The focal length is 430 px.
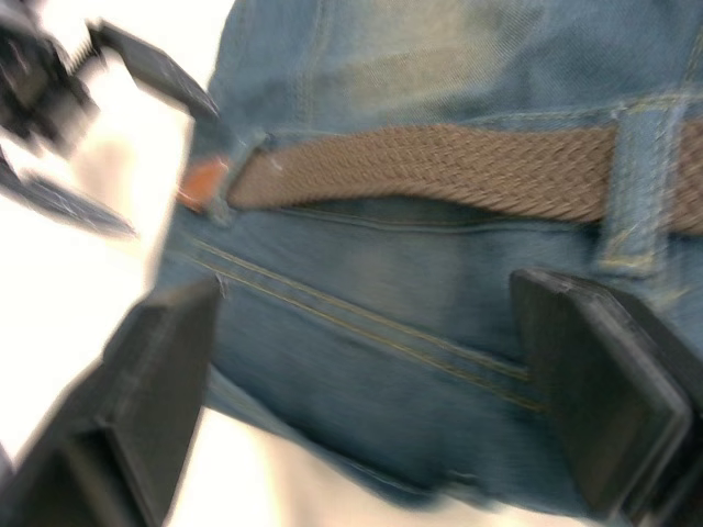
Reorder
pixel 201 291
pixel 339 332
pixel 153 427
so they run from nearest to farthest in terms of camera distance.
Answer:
pixel 153 427, pixel 201 291, pixel 339 332

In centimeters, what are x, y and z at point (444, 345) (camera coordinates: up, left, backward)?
(-2.3, -2.5, -11.6)

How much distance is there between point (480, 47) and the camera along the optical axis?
150 millimetres

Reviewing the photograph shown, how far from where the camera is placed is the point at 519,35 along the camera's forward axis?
13.6 centimetres

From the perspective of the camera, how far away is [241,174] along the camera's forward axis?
203 mm

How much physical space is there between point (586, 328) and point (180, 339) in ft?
0.22

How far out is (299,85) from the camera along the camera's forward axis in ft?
0.70

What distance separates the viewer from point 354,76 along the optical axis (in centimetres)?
19.0

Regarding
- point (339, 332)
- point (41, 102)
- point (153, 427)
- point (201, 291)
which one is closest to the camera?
point (153, 427)

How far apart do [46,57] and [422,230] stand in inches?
7.50

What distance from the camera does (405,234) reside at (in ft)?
0.44

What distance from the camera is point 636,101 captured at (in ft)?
0.34

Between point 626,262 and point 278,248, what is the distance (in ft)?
0.39

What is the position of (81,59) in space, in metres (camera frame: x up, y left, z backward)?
(0.099, 0.133, -0.211)

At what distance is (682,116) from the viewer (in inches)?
3.70

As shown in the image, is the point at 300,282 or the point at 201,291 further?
the point at 300,282

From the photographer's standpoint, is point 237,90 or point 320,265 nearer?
point 320,265

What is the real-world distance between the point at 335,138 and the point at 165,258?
4.34 inches

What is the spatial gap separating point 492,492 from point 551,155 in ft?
0.27

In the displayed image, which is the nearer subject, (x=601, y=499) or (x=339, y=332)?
(x=601, y=499)

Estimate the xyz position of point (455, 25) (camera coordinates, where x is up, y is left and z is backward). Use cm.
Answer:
(8.9, -3.9, -16.3)

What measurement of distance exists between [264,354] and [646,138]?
0.424 feet

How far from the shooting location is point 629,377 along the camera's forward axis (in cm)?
6.0
